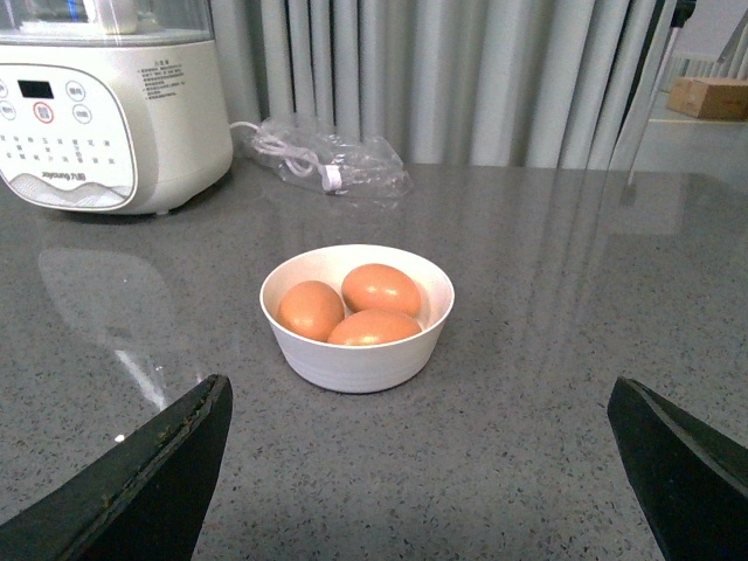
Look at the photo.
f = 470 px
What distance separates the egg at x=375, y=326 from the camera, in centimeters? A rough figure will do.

26

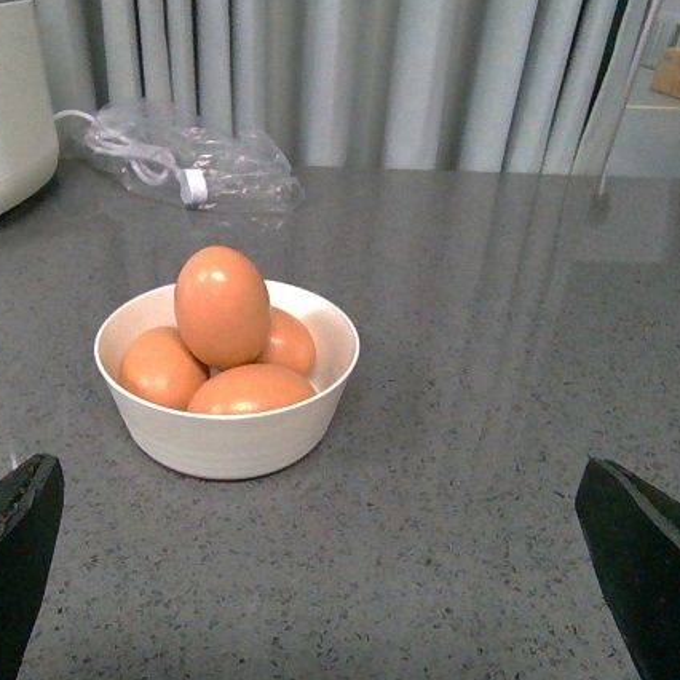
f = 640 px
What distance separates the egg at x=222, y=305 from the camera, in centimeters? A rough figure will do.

26

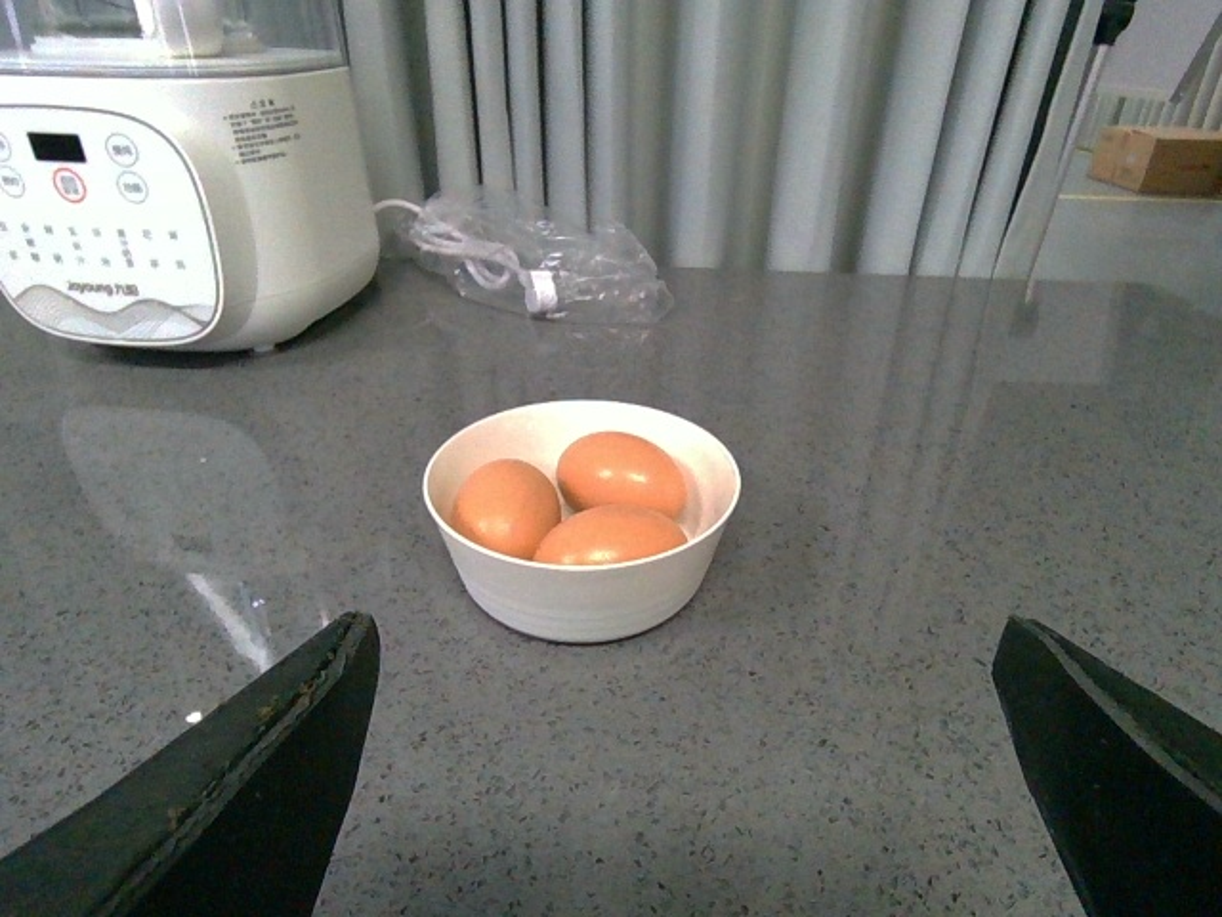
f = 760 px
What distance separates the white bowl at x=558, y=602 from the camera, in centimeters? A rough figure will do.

25

